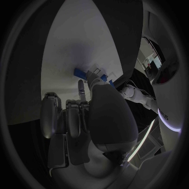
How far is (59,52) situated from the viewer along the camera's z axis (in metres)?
0.067

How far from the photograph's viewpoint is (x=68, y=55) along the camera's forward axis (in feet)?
0.266

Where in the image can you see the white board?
[78,35]

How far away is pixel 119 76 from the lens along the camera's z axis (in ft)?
1.067

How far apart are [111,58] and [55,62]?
15.1 cm

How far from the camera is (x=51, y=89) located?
4.68 inches

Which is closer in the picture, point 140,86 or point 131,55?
point 131,55

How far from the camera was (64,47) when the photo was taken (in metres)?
0.065

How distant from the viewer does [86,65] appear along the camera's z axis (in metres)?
0.126

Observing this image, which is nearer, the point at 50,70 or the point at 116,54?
the point at 50,70

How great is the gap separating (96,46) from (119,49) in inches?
3.23

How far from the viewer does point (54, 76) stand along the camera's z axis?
0.098m

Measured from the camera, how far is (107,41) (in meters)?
0.090

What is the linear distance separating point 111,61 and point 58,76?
0.159m

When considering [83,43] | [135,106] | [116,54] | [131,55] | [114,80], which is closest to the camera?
[83,43]

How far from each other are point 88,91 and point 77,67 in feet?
0.545

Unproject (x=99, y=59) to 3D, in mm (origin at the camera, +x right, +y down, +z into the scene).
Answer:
(18, -75, 128)

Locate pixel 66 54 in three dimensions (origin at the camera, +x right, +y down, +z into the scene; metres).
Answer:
(-0.047, -0.058, 0.077)
